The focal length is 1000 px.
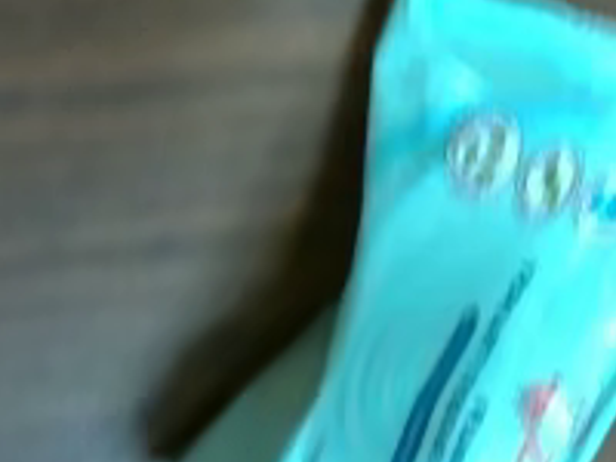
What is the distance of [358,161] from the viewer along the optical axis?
0.19 m

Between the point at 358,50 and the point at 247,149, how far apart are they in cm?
2.7

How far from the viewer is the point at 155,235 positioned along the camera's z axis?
194 mm

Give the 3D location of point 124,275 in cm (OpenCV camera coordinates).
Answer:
(-3.2, 0.8, 19.6)

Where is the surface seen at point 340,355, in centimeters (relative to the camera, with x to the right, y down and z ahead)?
(0.6, 2.1, 17.6)

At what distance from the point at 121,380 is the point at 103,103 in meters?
0.05

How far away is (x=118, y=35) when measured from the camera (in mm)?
180

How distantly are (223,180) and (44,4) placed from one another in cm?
4.2

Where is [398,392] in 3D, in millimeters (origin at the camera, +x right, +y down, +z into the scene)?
(16, 27, 172)

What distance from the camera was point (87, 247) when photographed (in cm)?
19.3

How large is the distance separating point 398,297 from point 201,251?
43 mm

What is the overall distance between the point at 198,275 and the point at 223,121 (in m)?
0.03

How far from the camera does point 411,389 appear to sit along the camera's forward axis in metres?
0.17

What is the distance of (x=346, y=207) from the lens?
0.20m

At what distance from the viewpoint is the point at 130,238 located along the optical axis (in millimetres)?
193

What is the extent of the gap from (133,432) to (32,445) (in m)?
0.02

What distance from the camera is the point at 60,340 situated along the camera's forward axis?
198 mm

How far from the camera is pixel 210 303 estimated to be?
20.0 centimetres
